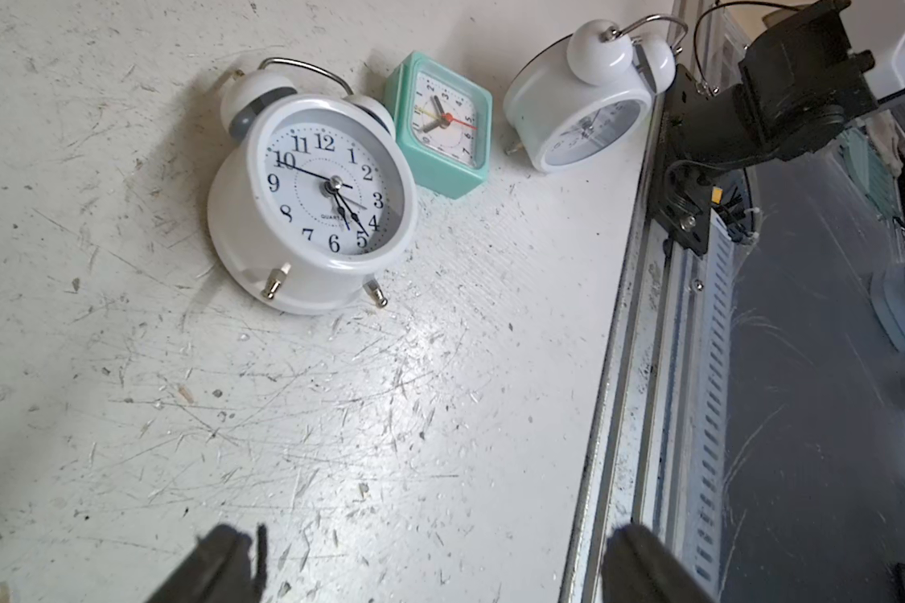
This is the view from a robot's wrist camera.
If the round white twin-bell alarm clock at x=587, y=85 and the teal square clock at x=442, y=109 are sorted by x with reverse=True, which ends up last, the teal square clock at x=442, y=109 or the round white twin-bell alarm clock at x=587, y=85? the teal square clock
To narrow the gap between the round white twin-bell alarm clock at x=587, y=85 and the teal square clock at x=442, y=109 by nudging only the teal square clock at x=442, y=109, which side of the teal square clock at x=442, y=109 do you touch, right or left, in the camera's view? left
